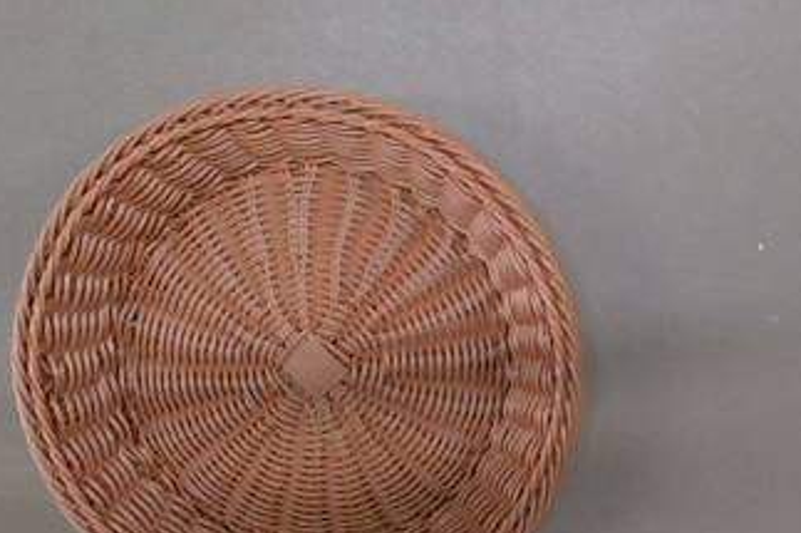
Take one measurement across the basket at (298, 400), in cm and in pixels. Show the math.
Actual size: about 28.9 cm
Edge pixels: (16, 361), (579, 361)
Size in pixels = 579 - 16 = 563 px
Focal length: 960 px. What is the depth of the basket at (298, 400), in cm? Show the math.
Depth = focal length * actual size / size in pixels = 960 * 28.9 / 563 = 49.3 cm
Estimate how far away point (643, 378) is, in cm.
55.9
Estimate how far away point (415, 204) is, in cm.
52.5
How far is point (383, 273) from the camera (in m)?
0.530
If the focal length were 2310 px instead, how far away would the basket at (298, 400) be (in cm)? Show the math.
Depth = focal length * actual size / size in pixels = 2310 * 28.9 / 563 = 118.6 cm
